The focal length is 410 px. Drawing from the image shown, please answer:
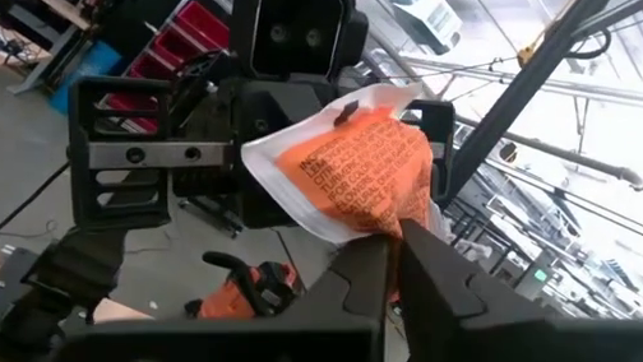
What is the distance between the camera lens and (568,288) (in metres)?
4.168

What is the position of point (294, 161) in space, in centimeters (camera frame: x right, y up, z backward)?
(-0.6, 0.4, -9.1)

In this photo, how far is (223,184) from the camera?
0.178m

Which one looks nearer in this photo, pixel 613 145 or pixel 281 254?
pixel 613 145

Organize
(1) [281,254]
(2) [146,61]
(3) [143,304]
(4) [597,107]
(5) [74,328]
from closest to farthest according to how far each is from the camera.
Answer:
(5) [74,328] → (3) [143,304] → (4) [597,107] → (2) [146,61] → (1) [281,254]

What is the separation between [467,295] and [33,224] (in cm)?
267.6

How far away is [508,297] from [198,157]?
0.134m

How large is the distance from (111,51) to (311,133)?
4.325 metres

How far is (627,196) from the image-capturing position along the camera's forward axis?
142.05 inches

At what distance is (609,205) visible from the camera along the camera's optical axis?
3.842 m

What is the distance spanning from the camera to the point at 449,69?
13.695 feet

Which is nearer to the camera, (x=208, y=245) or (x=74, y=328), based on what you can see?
(x=74, y=328)

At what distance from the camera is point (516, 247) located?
4.463 m

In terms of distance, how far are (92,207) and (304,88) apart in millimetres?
93

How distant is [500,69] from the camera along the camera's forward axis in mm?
3730

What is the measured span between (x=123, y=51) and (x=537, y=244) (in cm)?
458.2

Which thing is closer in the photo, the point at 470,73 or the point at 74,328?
the point at 74,328

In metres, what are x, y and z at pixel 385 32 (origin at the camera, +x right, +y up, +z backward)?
(0.708, 1.629, -4.428)

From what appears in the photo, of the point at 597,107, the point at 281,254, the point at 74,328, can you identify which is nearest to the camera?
the point at 74,328

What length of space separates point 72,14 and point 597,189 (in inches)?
196.53

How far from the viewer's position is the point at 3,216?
213.7 cm

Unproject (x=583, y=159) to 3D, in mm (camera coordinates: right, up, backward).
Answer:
(2362, 189, -3523)

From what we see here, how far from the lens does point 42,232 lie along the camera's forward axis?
7.396ft
